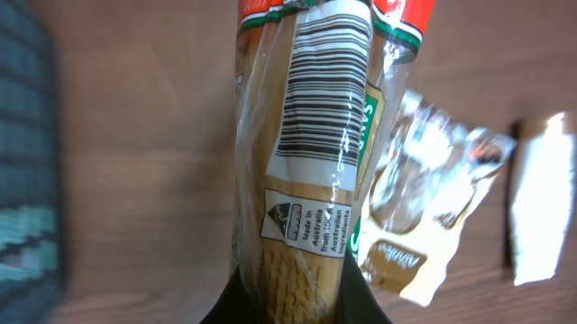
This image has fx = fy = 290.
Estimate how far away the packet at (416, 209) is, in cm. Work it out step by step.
Actual size ≈ 22.7 cm
Edges: (379, 286), (458, 124)
Size in pixels = √((458 − 379)² + (286 − 124)²) = 180 px
Distance from the camera = focal length × actual size / size in pixels = 290 × 22.7 / 180 = 36.6 cm
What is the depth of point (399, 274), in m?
0.36
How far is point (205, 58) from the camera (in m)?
0.36
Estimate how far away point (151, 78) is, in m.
0.35
